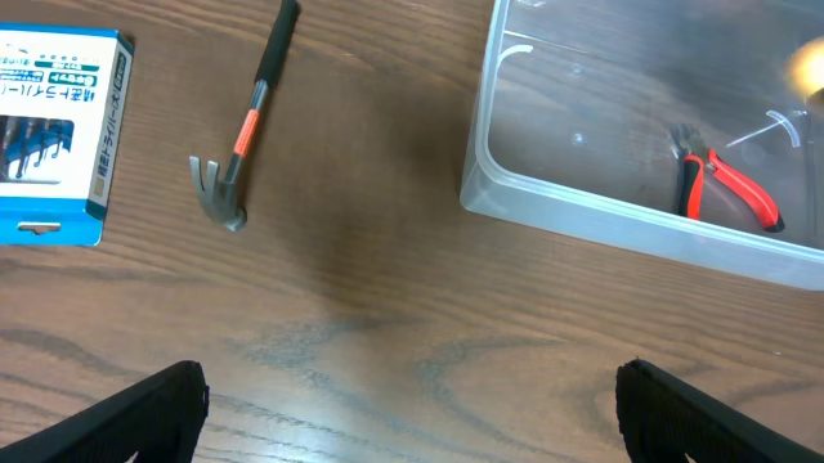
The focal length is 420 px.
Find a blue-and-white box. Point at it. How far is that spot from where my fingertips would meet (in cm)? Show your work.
Where the fingertips would meet: at (409, 379), depth ≈ 9.5 cm
Blue-and-white box: at (65, 63), depth ≈ 27.7 cm
Ahead = object depth - fingertip depth = 27.7 - 9.5 = 18.2 cm
Right of the fingertips ≈ -23.3 cm
Down from the fingertips ≈ -14.6 cm
Total distance = √(ahead² + right² + down²) = √(18.2² + (-23.3)² + (-14.6)²) = 33.0 cm
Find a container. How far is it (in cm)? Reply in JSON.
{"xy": [608, 70], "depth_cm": 35.3}
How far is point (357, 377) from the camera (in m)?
0.276
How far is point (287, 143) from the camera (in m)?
0.307
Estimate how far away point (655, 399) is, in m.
0.080
